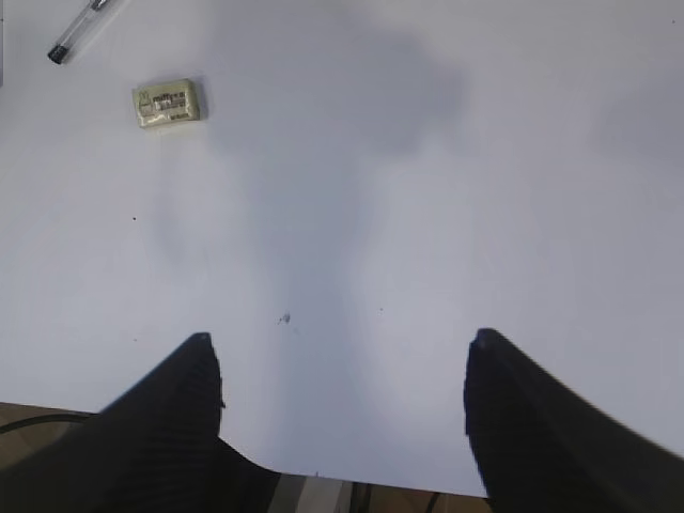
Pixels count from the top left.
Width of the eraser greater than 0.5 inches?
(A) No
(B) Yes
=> (B)
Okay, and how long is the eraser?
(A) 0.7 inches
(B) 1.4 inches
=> (B)
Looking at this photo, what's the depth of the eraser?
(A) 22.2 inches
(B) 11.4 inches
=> (B)
